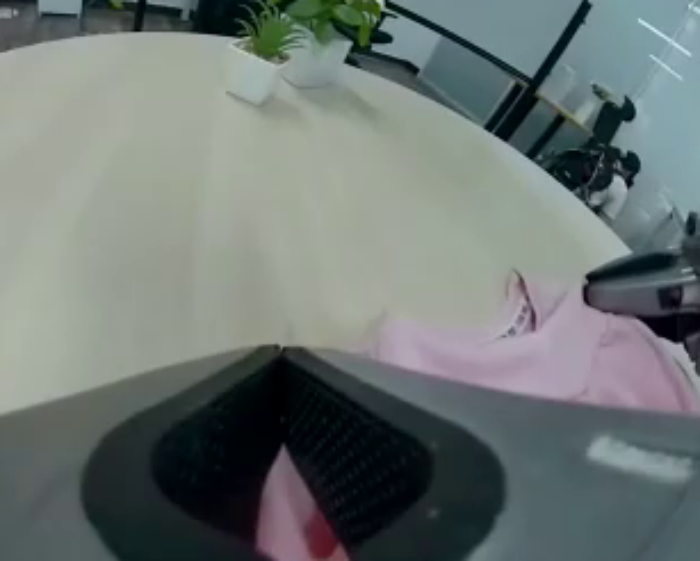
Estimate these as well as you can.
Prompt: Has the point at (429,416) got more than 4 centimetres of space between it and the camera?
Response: Yes.

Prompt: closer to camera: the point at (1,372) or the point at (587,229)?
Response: The point at (1,372).

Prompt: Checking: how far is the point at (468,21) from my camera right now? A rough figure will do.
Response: 79 centimetres.

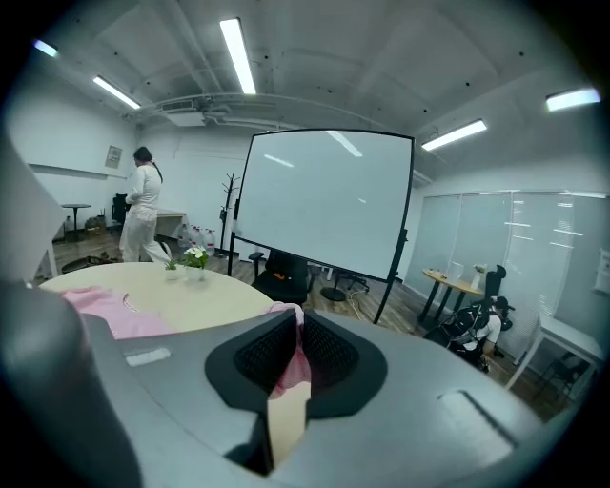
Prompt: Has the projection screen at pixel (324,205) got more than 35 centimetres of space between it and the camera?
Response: Yes.

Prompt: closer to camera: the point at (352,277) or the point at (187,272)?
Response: The point at (187,272).

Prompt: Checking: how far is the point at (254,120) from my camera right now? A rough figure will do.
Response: 218 centimetres.

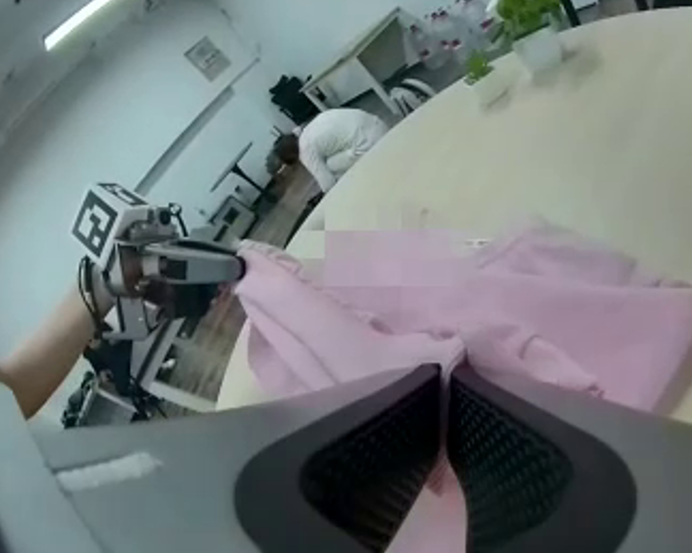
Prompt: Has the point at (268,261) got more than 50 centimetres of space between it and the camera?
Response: No.

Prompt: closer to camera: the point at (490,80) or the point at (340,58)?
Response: The point at (490,80).

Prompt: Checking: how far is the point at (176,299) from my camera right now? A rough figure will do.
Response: 36 centimetres.

